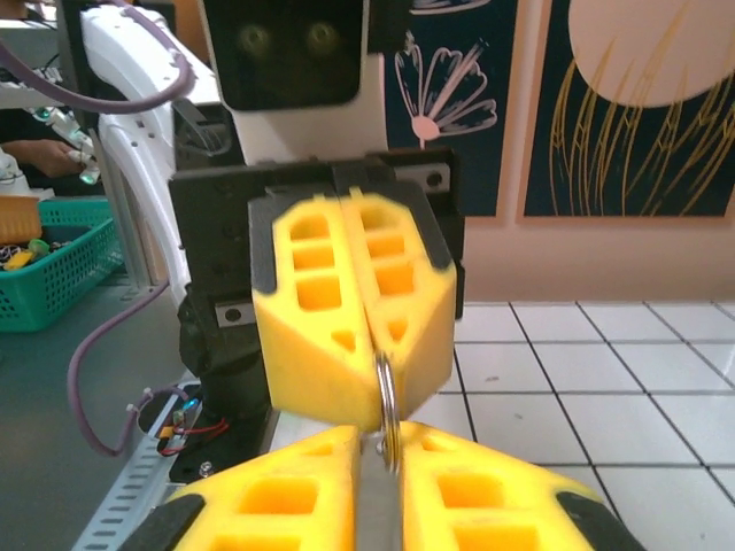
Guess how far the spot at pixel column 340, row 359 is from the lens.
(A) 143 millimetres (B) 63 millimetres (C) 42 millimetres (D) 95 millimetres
D
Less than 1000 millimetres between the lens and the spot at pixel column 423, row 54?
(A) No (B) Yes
B
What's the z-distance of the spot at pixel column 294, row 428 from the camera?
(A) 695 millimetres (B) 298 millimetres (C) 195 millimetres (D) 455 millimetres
D
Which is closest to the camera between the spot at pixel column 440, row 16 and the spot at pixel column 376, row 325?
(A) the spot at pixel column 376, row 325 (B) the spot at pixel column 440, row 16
A
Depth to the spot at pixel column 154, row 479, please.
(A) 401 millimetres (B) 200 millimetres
A
